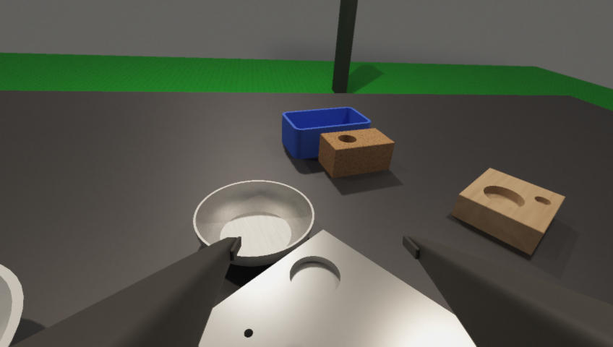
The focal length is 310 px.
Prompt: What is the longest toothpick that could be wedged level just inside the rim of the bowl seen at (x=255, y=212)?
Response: around 8.7 cm

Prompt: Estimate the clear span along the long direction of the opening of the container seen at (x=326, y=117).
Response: around 9.4 cm

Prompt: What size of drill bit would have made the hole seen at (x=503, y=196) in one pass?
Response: around 3.3 cm

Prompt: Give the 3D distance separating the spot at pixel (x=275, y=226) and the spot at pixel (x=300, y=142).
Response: around 12.8 cm

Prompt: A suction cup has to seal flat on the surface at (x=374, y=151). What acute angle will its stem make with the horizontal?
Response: around 0°

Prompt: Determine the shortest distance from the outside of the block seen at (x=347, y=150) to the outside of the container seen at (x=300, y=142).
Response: around 0.8 cm

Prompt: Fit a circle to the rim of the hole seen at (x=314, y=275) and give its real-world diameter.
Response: around 3.0 cm

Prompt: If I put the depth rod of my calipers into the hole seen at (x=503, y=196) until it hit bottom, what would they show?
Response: around 0.8 cm

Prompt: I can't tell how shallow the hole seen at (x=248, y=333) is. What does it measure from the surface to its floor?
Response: around 0.4 cm

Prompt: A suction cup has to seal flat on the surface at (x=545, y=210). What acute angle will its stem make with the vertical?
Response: around 0°

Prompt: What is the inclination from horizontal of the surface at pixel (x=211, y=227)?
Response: around 36°

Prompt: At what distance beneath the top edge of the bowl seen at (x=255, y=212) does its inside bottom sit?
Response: around 2.2 cm

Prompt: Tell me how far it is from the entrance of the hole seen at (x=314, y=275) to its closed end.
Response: around 0.5 cm

